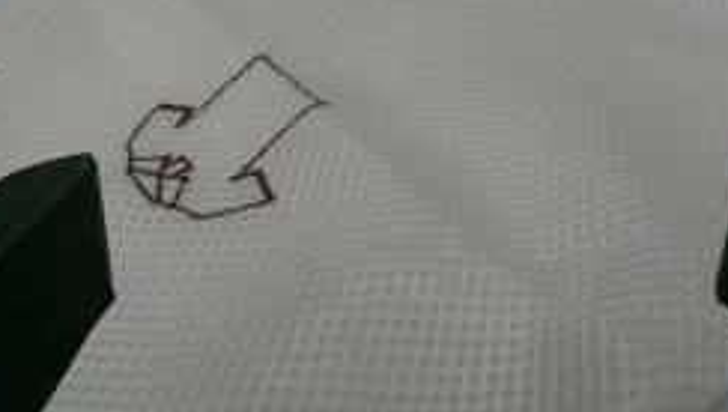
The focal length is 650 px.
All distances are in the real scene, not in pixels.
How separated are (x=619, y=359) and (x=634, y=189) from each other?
2.20 inches

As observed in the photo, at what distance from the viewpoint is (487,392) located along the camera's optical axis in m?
0.15

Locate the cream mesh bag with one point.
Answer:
(496, 183)

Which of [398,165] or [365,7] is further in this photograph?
[365,7]

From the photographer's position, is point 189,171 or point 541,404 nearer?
point 541,404

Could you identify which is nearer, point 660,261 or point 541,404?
point 541,404

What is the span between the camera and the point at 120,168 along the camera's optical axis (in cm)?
19.8

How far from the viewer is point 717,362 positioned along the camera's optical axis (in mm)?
154

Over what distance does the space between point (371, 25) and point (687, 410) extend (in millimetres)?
159

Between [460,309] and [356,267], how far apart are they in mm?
28

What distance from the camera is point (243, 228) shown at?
183 mm

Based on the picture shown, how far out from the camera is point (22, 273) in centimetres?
7.1

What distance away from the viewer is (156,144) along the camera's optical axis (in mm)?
205

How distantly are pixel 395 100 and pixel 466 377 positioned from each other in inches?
3.79

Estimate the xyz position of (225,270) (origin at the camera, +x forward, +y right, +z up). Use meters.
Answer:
(0.174, -0.037, -0.017)

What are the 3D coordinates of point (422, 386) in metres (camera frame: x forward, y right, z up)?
(0.149, 0.013, -0.040)

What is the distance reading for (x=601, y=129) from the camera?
0.664ft

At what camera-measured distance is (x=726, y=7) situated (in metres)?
0.24
